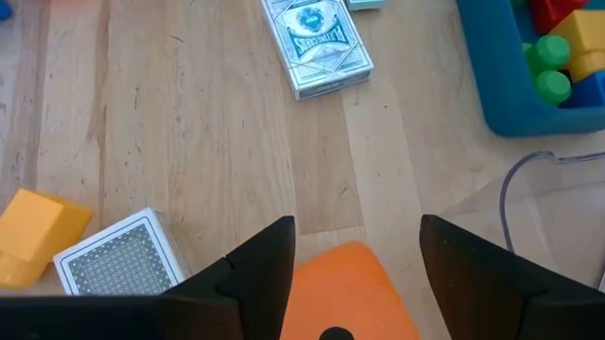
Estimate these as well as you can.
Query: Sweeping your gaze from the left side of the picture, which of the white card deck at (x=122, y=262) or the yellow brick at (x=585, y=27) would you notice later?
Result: the yellow brick
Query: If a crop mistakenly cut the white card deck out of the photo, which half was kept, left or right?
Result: right
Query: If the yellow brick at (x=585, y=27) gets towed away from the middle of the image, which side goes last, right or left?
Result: left
